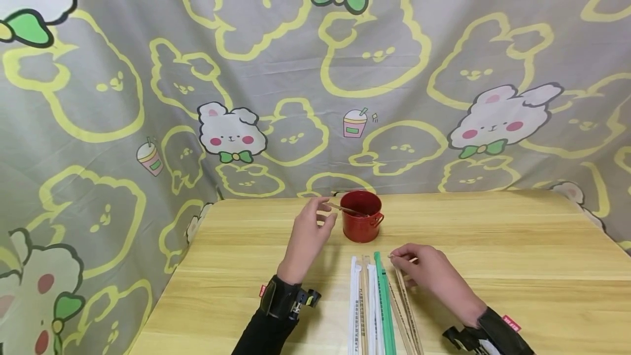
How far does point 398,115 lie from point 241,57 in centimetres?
35.1

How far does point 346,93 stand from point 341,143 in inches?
5.42

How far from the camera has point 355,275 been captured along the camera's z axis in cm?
50.8

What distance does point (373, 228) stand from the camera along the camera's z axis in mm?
553

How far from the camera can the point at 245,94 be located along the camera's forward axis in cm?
49.7

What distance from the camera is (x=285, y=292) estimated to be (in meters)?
0.355

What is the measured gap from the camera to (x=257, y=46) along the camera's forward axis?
1.448 ft

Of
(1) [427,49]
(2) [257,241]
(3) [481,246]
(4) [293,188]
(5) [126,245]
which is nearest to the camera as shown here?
(1) [427,49]

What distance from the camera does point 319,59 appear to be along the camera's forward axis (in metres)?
0.468

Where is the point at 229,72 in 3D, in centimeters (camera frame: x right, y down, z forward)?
(-16.3, -23.5, 47.1)

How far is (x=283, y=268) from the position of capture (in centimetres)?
38.8

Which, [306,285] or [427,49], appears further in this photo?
[306,285]

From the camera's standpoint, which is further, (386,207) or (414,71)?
(386,207)

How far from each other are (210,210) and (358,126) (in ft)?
1.759

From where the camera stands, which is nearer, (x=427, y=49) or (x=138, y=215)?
(x=427, y=49)

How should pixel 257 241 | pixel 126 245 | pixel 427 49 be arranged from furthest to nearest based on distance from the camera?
pixel 257 241
pixel 126 245
pixel 427 49

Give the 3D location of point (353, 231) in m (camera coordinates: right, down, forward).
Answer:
(0.105, 0.148, 0.564)

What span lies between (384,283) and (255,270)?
0.300m

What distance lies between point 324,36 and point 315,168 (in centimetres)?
34.7

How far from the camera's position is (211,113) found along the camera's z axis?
552 mm

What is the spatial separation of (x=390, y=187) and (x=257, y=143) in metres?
0.396

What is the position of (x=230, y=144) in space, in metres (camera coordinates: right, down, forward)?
(-0.210, -0.095, 0.610)

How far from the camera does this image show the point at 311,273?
1.760 ft
